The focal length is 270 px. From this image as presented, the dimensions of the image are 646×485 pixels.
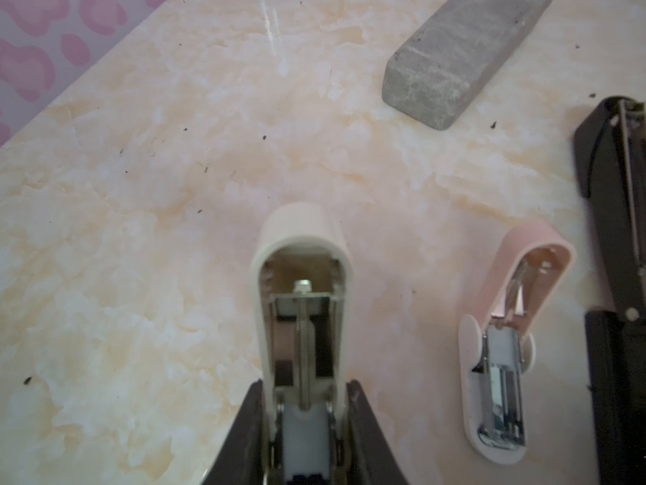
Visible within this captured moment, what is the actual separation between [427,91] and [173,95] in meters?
0.246

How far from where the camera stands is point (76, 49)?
1.148 feet

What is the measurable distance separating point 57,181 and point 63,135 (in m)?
0.058

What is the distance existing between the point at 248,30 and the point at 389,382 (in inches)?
14.17

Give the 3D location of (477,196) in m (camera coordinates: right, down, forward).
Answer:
(0.111, -0.031, 0.207)

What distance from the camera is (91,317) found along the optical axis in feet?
0.613

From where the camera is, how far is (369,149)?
0.753ft

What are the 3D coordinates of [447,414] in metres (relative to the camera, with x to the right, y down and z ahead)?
(0.069, 0.090, 0.157)

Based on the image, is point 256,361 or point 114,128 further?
point 114,128

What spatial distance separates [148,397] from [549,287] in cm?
22.9

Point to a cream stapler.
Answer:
(303, 251)

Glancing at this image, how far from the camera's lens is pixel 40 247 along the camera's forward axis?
212 millimetres

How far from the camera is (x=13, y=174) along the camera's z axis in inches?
9.68

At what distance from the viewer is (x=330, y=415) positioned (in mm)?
74

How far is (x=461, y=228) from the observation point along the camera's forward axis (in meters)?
0.198

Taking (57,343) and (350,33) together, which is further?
(350,33)

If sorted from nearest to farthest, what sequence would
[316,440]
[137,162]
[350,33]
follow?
[316,440]
[137,162]
[350,33]

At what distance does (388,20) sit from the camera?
293mm
